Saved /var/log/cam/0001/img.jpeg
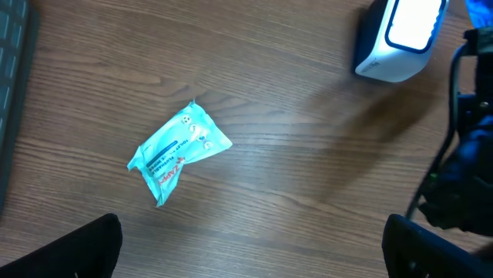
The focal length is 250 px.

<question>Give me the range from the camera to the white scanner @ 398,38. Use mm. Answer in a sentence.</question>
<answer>The camera depth at the white scanner @ 398,38 is 345 mm.</answer>
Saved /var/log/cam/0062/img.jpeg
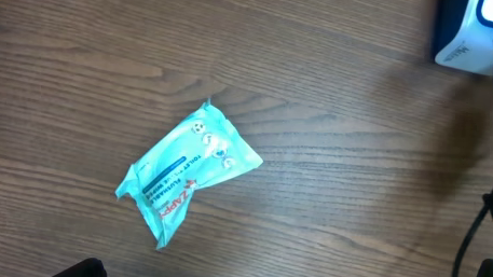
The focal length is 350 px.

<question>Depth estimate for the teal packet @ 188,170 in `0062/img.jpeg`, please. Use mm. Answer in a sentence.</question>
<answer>The camera sees the teal packet @ 188,170 in `0062/img.jpeg` at a depth of 333 mm.</answer>
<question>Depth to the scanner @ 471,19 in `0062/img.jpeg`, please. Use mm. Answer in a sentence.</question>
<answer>The scanner @ 471,19 in `0062/img.jpeg` appears at a camera distance of 328 mm.</answer>
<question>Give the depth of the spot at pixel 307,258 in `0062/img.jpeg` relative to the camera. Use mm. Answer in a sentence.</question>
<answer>The distance from the camera to the spot at pixel 307,258 in `0062/img.jpeg` is 353 mm.</answer>
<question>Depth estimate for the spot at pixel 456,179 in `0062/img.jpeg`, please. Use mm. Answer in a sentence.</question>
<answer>Measured from the camera, the spot at pixel 456,179 in `0062/img.jpeg` is 375 mm away.</answer>
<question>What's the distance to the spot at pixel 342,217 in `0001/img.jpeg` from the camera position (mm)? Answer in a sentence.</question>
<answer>The spot at pixel 342,217 in `0001/img.jpeg` appears at a camera distance of 383 mm.</answer>
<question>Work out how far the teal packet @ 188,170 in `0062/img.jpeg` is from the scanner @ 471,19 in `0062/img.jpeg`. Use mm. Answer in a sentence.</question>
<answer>The straight-line distance between the teal packet @ 188,170 in `0062/img.jpeg` and the scanner @ 471,19 in `0062/img.jpeg` is 313 mm.</answer>
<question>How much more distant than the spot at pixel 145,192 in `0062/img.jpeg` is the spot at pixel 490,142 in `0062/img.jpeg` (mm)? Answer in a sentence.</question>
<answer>Compared with the spot at pixel 145,192 in `0062/img.jpeg`, the spot at pixel 490,142 in `0062/img.jpeg` is farther from the lens by 55 mm.</answer>
